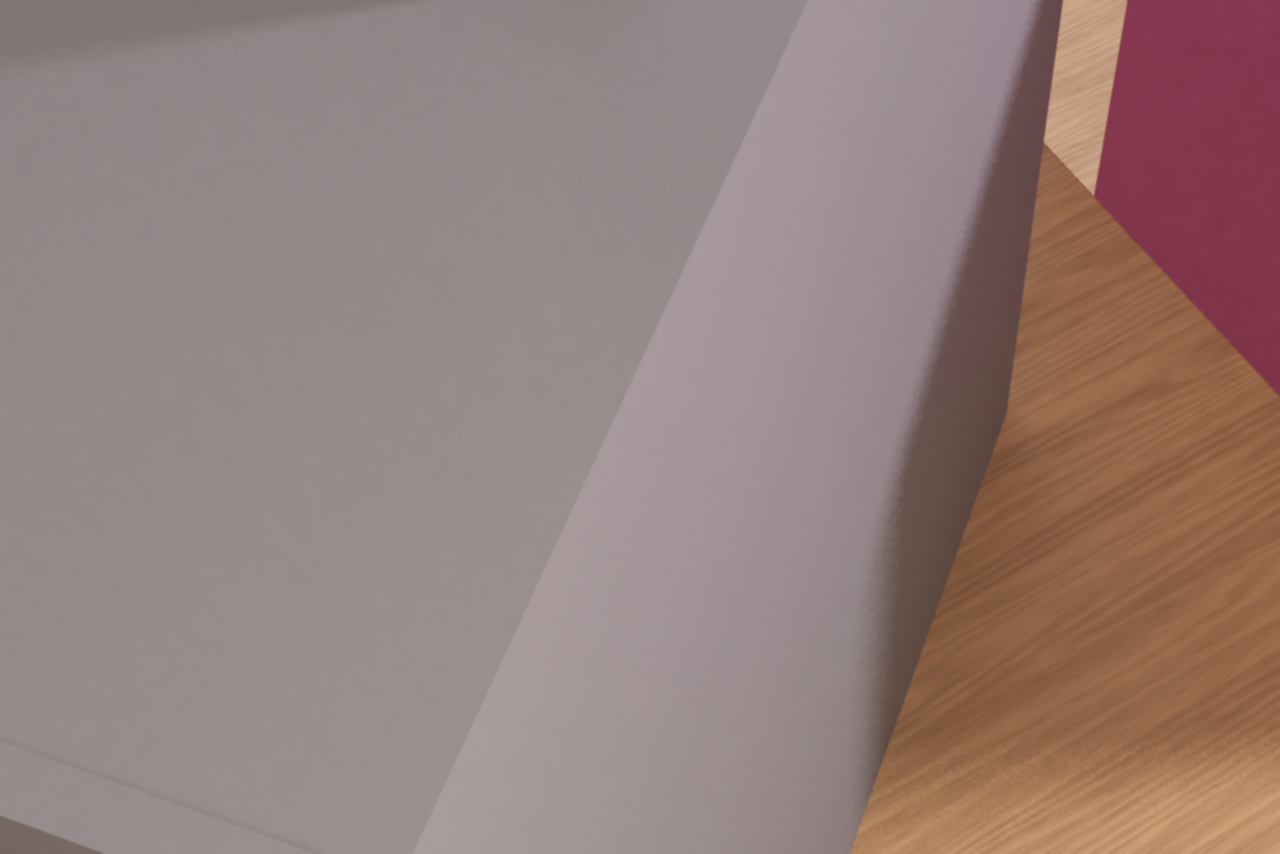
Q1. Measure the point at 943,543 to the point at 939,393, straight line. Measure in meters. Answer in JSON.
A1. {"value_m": 0.161}

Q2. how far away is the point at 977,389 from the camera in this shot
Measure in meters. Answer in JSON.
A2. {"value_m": 0.896}

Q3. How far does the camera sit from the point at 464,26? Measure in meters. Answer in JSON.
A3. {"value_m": 0.436}

